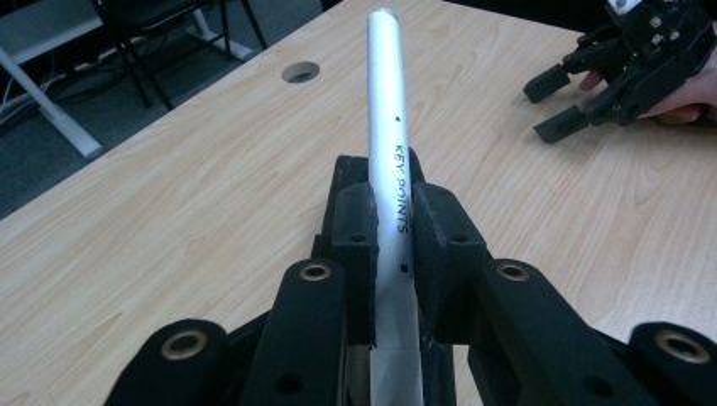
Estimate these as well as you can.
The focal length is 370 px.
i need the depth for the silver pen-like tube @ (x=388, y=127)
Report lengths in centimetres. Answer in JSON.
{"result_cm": 11.8}
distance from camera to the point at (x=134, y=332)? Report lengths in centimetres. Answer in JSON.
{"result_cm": 27.5}
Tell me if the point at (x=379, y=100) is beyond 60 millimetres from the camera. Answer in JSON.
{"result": true}
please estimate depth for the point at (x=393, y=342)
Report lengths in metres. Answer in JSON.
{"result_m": 0.093}
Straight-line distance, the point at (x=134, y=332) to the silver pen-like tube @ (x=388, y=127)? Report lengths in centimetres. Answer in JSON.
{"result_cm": 26.8}
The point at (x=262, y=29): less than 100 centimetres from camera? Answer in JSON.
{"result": false}
